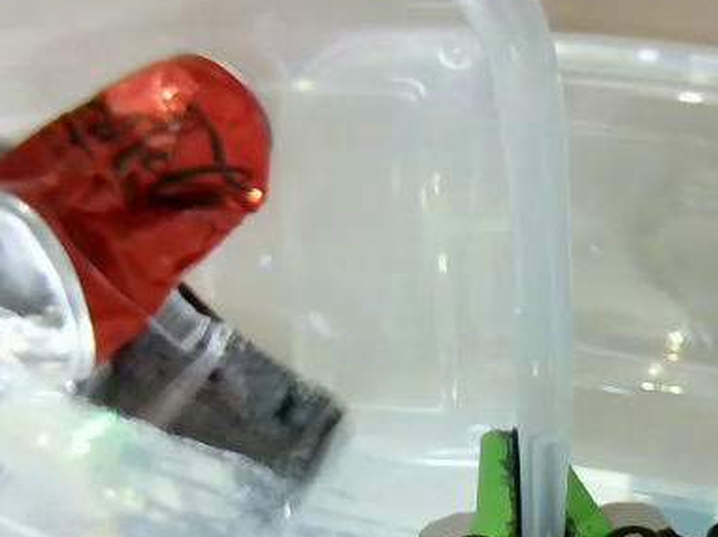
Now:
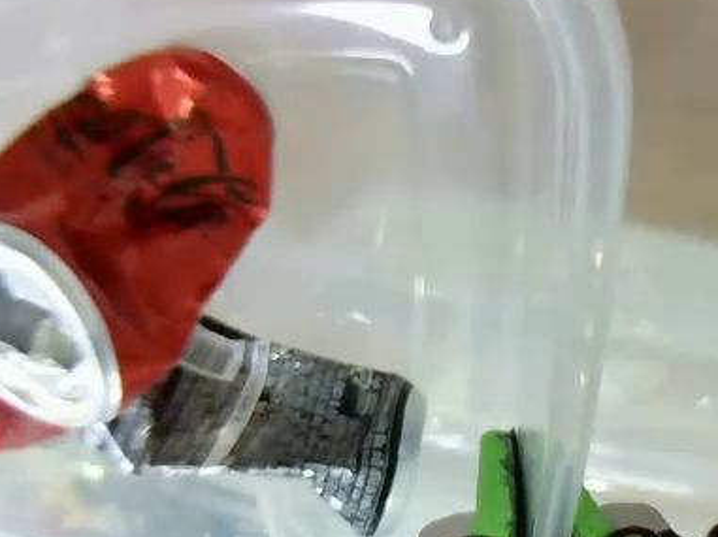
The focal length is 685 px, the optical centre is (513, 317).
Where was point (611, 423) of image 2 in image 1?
[692, 330]
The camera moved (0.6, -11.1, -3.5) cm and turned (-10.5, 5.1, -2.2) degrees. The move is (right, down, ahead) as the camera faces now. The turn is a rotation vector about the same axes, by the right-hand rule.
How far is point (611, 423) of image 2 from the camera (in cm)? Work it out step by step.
In image 1: (692, 330)
Lens distortion: small
Without the rotation = (692, 330) rotated by (10.5, -5.1, 2.2) degrees = (632, 210)
Disparity in y = 210 - 423 = -213 px
Pixels from centre = 210 - 317 = -107 px
Depth = (focal length * move down - pixels from centre * move ahead) / disparity = (685 * (-11.1) - (-107) * (-3.5)) / (-213) = (-7603.5 - 374.5) / (-213) = -7978 / (-213) = 37.5 cm
